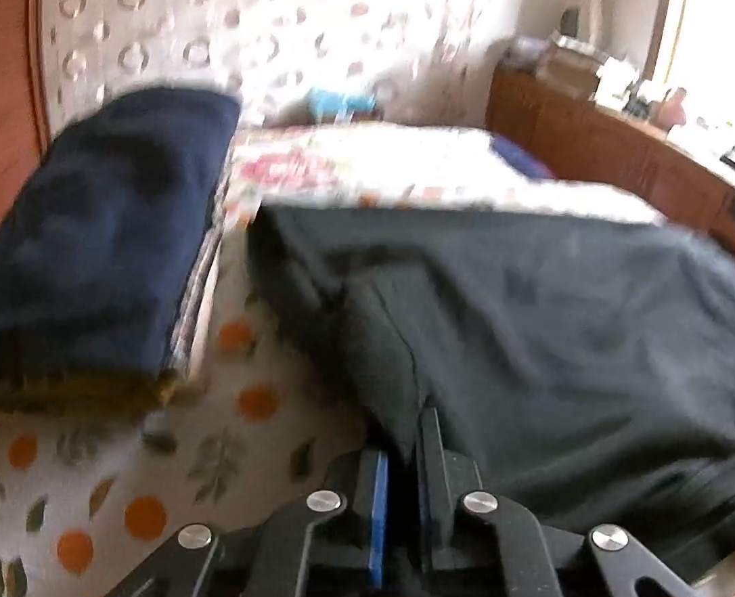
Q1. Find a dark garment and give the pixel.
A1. <549, 332>

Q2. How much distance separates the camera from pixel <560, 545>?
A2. 65 millimetres.

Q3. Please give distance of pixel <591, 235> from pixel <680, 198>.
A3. Approximately 1267 millimetres.

